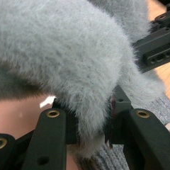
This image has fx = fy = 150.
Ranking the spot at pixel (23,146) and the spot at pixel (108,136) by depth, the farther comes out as the spot at pixel (108,136).
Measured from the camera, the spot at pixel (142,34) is 12.5 centimeters away.
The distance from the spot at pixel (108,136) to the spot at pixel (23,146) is 4.6 centimeters.
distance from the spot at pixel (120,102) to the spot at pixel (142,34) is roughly 7.2 centimeters
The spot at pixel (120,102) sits 8.0 centimeters from the camera.
